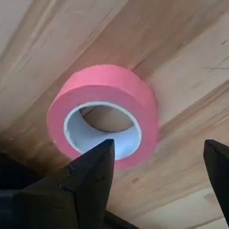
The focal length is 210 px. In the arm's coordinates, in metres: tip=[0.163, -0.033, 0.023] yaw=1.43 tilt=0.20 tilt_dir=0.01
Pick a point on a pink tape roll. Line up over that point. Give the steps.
Pink tape roll: at (102, 114)
Going straight down, the gripper lands at: (158, 142)
Error right in the image ≈ -0.035 m
Error up in the image ≈ 0.003 m
Image right, in the arm's axes = (cos(yaw), sin(yaw)) = (cos(1.43), sin(1.43)) = (0.140, 0.990)
Image up, in the arm's axes = (-sin(yaw), cos(yaw)) = (-0.990, 0.140)
Move = error right × image right + error up × image up = -0.035 × (0.140, 0.990) + 0.003 × (-0.990, 0.140) = (-0.008, -0.034) m
Goal = tip + move = (0.163, -0.033) + (-0.008, -0.034) = (0.155, -0.067) m
Length of the move = √((-0.008)² + (-0.034)²) = 0.035 m
Lined up already (within 0.02 m)? 0.035 ≥ 0.02, so no
